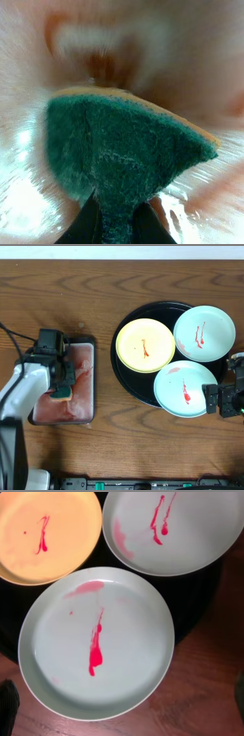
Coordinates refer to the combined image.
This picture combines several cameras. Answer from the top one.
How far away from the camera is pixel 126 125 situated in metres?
0.08

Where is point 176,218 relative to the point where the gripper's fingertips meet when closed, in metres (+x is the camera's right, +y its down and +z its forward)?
(0.029, 0.013, 0.013)

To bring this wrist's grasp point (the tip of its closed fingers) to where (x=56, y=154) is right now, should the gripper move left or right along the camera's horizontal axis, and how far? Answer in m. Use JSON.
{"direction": "left", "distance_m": 0.026}

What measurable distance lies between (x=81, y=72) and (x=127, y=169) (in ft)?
0.15

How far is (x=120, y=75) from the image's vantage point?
0.307 feet

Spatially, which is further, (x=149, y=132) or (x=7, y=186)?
(x=7, y=186)

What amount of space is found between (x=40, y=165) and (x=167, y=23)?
85 millimetres

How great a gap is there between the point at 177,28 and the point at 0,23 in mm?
75

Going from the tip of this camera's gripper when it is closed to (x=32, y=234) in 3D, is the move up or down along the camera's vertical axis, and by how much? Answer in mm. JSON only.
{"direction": "down", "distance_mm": 25}

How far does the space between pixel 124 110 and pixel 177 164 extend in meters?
0.03

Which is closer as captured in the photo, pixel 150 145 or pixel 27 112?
pixel 150 145

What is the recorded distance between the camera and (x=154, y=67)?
0.310 ft

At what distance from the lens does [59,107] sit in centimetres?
9.0

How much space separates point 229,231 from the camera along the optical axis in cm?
11.3

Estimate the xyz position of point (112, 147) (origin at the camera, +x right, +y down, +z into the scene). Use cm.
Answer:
(-0.4, 0.9, 7.8)

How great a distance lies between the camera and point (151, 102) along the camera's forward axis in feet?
0.31

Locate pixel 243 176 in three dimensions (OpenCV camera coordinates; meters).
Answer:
(0.059, 0.026, 0.107)

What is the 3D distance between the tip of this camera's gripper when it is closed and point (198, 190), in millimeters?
40

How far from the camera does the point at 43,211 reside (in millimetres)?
108

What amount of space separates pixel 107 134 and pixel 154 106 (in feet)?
0.08

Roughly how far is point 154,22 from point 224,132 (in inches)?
2.31

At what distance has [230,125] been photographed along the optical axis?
0.10m

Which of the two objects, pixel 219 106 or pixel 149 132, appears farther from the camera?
pixel 219 106

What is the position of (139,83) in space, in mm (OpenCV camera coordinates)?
(7, -16, 95)

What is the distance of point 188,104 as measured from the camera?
100 mm
